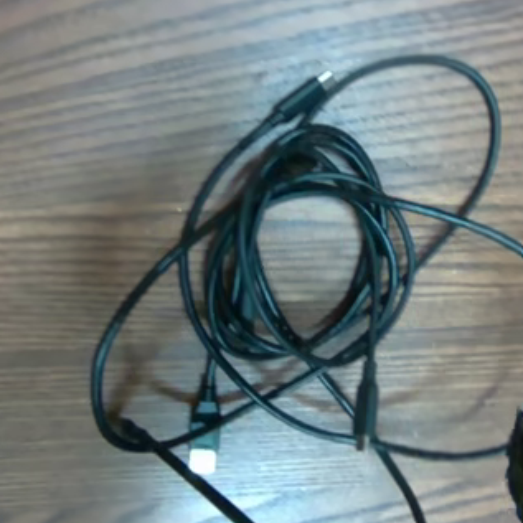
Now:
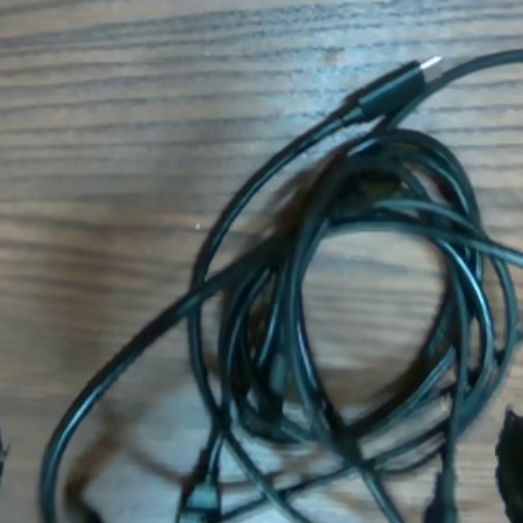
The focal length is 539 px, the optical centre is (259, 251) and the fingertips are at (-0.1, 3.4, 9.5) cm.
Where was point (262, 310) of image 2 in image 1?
[231, 265]
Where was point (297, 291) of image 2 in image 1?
[252, 248]
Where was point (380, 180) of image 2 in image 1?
[301, 162]
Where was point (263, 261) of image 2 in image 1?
[227, 229]
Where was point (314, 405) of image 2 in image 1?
[277, 327]
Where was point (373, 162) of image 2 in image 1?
[296, 150]
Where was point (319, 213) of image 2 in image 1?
[258, 190]
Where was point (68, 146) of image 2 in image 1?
[82, 163]
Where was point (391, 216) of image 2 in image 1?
[315, 187]
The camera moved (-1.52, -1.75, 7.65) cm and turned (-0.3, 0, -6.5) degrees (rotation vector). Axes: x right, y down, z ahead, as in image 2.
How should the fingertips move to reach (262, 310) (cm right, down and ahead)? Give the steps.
Match in image 1: (231, 265)
Lens distortion: small
With the camera's turn undone = (231, 265) rotated by (0.3, 0, 6.5) degrees = (230, 259)
Shift in y = 259 − 310 = -51 px
Pixels from centre = 259 − 251 = 8 px
Depth = (focal length × move down − pixels from centre × move ahead) ÷ shift = (539 × (-1.75) − 8 × 7.65) ÷ (-51) = (-943.25 − 61.2) ÷ (-51) = -1004.45 ÷ (-51) = 19.7 cm
Right of the camera = (x − centre x) × depth ÷ focal length = (262 − 259) × 19.7 ÷ 539 = 0.1 cm
Down from the camera = (y − centre y) × depth ÷ focal length = (310 − 251) × 19.7 ÷ 539 = 2.2 cm
From the fingertips = (right, down, depth) − fingertips = (0.1, 2.2, 19.7) − (-0.1, 3.4, 9.5) = (0.2, -1.2, 10.2) cm
Between the fingers? no
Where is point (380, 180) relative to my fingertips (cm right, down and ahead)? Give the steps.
Match in image 1: (301, 162)
Lens distortion: small
With the camera's turn undone = (301, 162) rotated by (0.3, 0, 6.5) degrees = (311, 164)
Shift in x = 311 − 380 = -69 px
Pixels from centre = 311 − 259 = 52 px
Depth = (focal length × move right − pixels from centre × move ahead) ÷ shift = (539 × (-1.52) − 52 × 7.65) ÷ (-69) = (-819.28 − 397.8) ÷ (-69) = -1217.08 ÷ (-69) = 17.6 cm
Right of the camera = (x − centre x) × depth ÷ focal length = (380 − 259) × 17.6 ÷ 539 = 4.0 cm
Down from the camera = (y − centre y) × depth ÷ focal length = (180 − 251) × 17.6 ÷ 539 = -2.3 cm
From the fingertips = (right, down, depth) − fingertips = (4.0, -2.3, 17.6) − (-0.1, 3.4, 9.5) = (4.1, -5.7, 8.1) cm
Between the fingers? no
